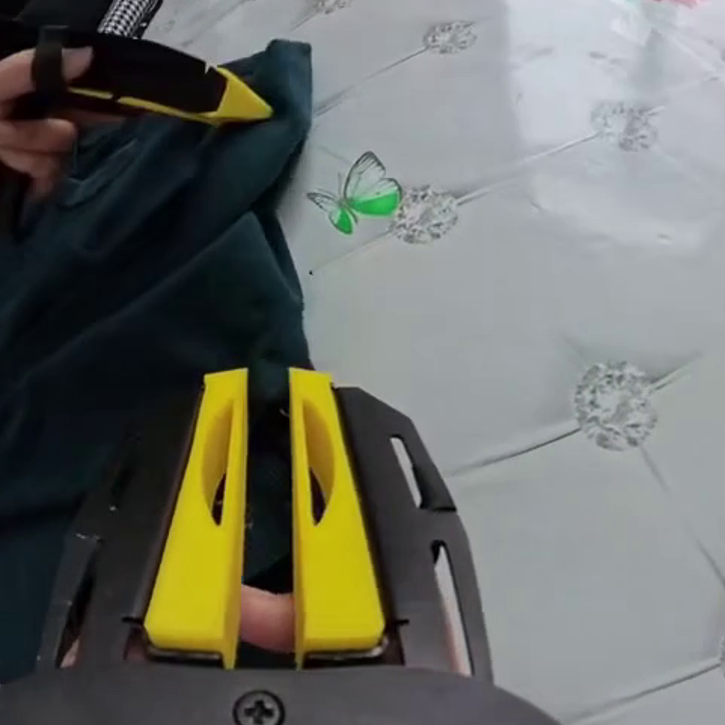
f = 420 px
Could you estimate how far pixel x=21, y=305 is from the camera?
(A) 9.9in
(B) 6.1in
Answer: (A) 9.9in
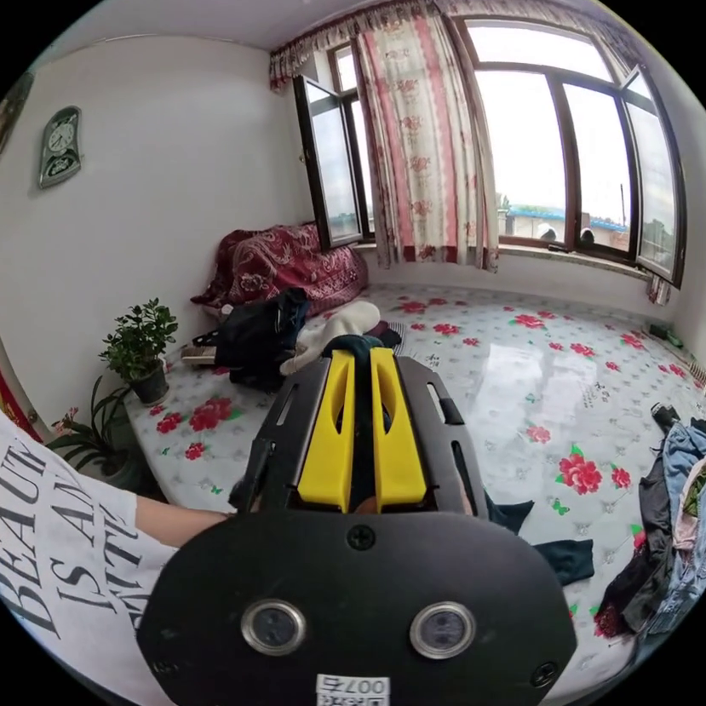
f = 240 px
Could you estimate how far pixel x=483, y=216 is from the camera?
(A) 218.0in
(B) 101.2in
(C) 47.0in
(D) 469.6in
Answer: (C) 47.0in
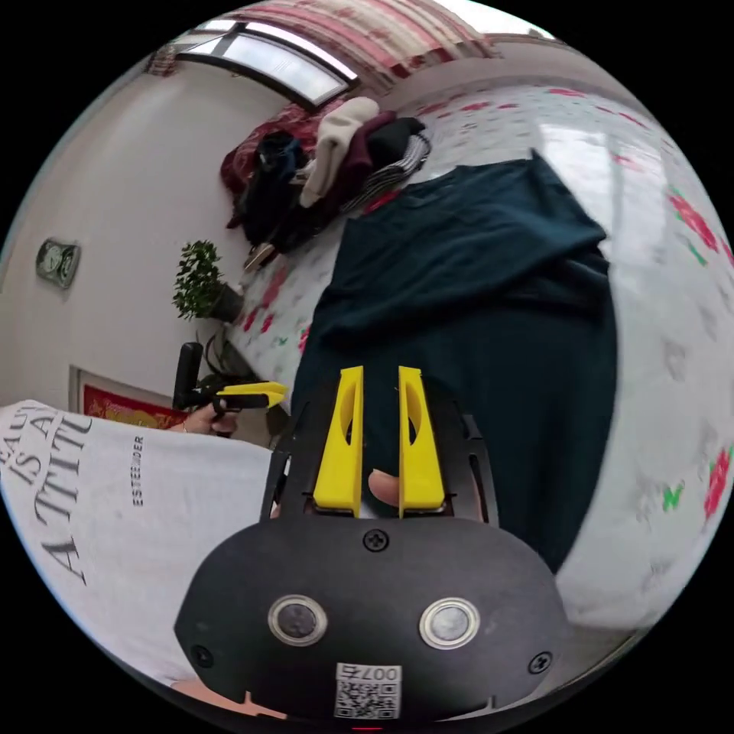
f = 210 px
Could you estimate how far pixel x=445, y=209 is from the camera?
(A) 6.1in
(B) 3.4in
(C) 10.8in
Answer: (C) 10.8in
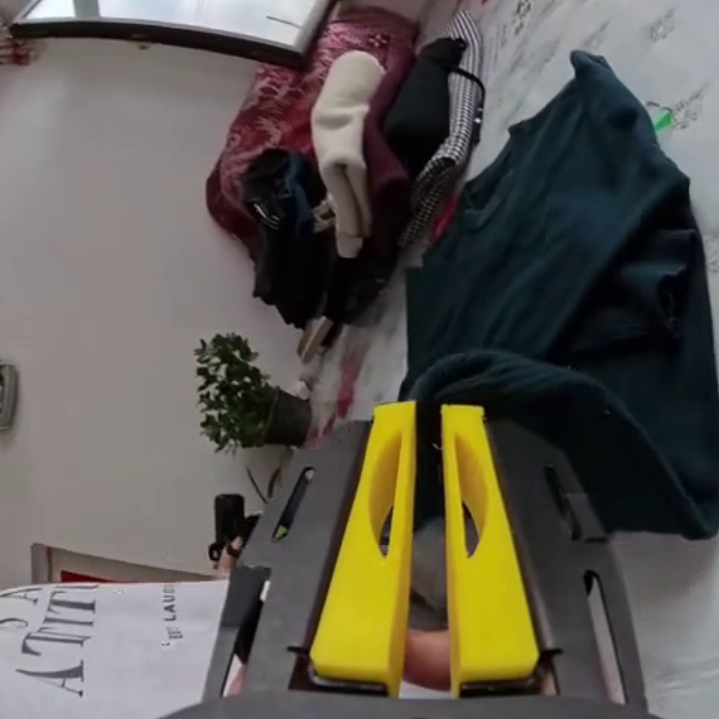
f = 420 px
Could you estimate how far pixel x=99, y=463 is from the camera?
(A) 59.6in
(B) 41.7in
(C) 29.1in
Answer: (A) 59.6in
